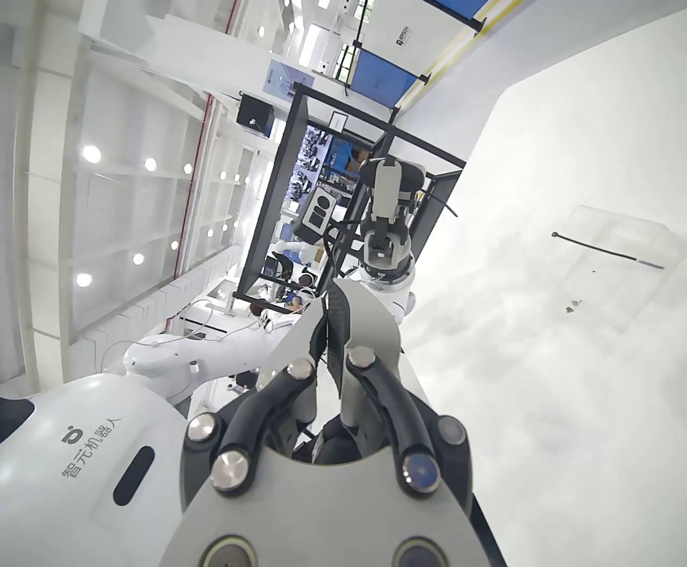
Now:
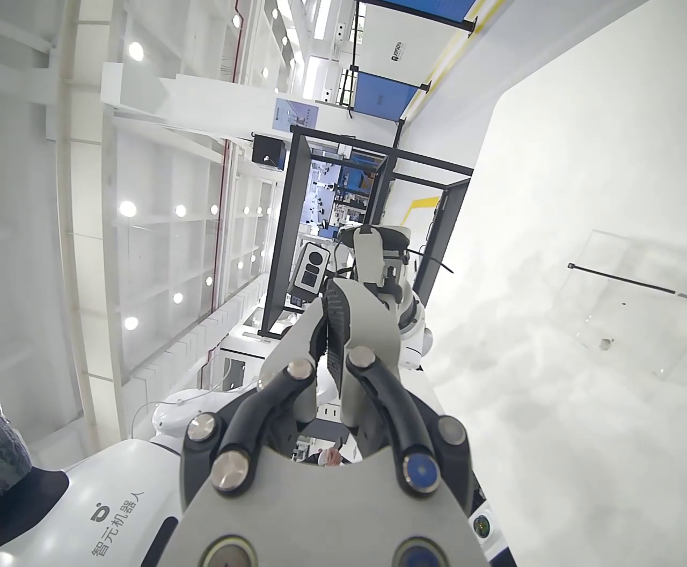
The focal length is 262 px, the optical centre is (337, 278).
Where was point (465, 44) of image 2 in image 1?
[470, 43]
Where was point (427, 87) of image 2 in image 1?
[426, 79]
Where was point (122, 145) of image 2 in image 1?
[95, 83]
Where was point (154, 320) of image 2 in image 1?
[109, 279]
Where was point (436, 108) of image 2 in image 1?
[433, 101]
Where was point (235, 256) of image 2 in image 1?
[205, 222]
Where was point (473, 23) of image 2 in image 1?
[481, 24]
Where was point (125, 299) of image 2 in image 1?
[80, 254]
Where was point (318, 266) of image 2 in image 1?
[324, 210]
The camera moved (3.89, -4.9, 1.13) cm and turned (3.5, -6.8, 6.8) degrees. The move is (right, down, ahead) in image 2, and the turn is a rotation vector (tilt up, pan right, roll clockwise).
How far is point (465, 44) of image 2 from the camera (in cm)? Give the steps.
Match in image 1: (470, 43)
Lens distortion: too large to triangulate
Depth by eye ≈ 257.9 cm
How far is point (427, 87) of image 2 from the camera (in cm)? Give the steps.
Match in image 1: (426, 79)
Lens distortion: too large to triangulate
Depth by eye ≈ 348.7 cm
